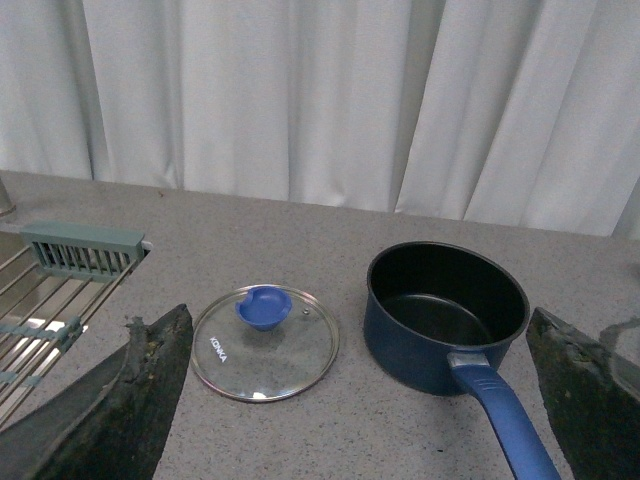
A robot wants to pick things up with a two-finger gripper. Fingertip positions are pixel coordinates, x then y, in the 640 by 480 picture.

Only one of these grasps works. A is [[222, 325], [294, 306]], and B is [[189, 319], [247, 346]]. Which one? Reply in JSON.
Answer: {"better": "A", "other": "finger_hits_object"}

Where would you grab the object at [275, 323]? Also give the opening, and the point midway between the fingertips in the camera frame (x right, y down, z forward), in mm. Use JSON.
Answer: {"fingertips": [[227, 327], [300, 323]], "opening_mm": 80, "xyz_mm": [-61, 88, 443]}

